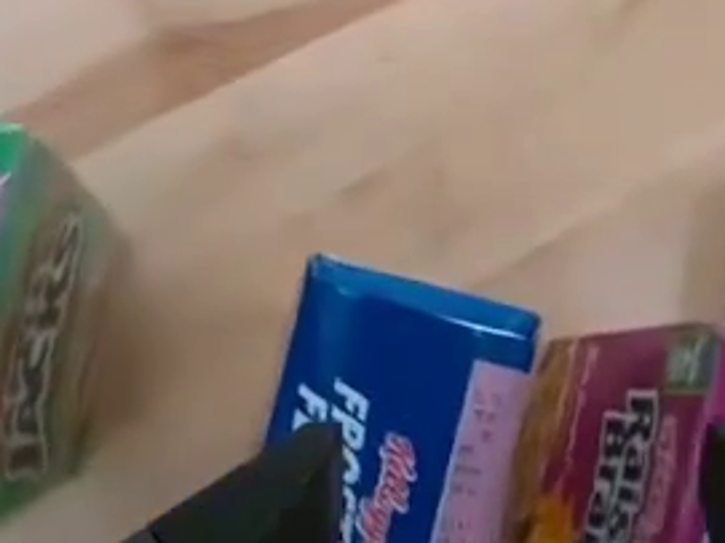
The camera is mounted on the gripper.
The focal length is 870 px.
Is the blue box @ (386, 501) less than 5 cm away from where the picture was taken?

no

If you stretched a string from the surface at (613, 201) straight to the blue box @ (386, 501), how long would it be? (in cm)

17 cm

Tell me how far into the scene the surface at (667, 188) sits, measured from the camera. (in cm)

28 cm

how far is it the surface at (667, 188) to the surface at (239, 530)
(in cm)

24 cm

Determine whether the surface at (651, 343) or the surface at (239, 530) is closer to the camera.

the surface at (239, 530)

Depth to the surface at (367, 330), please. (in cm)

14 cm

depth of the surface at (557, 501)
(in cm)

21 cm

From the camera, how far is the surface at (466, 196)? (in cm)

27 cm

